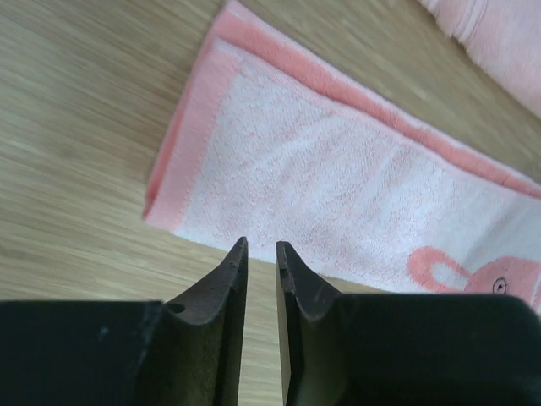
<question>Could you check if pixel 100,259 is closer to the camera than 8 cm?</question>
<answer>no</answer>
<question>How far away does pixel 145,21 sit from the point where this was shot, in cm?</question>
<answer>15.7 cm</answer>
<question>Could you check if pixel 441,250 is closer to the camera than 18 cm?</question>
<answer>no</answer>
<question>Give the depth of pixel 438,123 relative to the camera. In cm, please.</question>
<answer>23.0 cm</answer>
